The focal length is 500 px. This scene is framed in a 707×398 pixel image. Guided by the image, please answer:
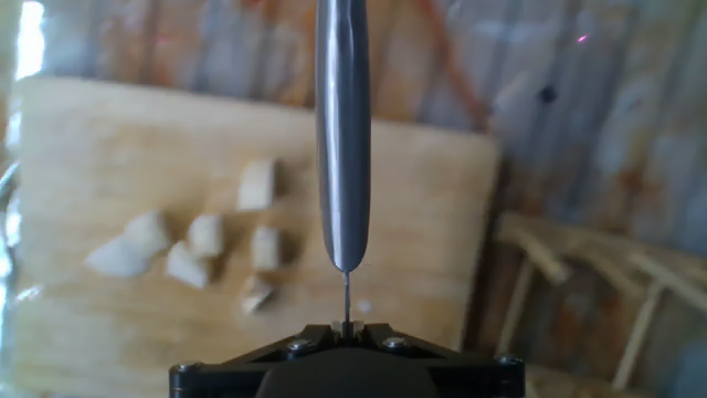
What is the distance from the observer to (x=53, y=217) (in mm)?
358

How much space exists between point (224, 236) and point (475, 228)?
0.178m

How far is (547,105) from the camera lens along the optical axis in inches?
13.76

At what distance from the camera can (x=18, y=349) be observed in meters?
0.382

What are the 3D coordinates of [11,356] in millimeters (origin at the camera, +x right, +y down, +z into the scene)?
(-276, 129, 399)

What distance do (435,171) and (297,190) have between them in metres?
0.097

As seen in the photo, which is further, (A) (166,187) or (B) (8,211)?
(B) (8,211)

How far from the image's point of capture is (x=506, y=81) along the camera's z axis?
1.139 feet

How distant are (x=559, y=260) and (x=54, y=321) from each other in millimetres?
379

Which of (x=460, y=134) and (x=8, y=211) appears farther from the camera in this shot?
(x=8, y=211)

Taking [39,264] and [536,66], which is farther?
[39,264]

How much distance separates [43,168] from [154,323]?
0.442ft

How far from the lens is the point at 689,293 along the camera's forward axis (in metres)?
0.357

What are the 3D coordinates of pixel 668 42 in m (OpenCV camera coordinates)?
(0.211, -0.103, 0.338)

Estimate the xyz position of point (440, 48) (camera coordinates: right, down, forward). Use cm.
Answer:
(5.7, -10.1, 34.4)

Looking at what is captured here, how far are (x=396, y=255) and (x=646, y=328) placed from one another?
200 mm

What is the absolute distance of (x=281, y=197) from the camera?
35.0 cm

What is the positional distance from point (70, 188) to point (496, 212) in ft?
1.002

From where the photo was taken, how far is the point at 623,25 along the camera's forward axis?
0.337m

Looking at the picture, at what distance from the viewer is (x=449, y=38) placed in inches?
13.49

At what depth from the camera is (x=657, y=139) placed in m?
0.352
